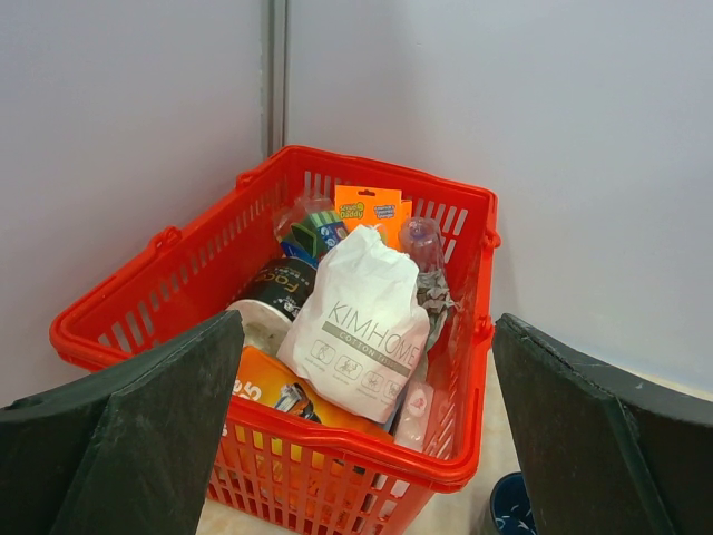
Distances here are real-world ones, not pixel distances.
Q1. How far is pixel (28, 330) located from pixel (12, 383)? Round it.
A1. ~2in

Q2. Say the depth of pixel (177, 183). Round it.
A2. ~20in

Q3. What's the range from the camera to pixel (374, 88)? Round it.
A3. ~24in

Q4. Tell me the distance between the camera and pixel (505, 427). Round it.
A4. ~23in

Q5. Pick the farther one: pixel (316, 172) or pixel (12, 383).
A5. pixel (316, 172)

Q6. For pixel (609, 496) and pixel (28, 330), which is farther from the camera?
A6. pixel (28, 330)

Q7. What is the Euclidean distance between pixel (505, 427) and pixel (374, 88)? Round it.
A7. ~19in

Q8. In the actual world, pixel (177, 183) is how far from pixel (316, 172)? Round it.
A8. ~8in

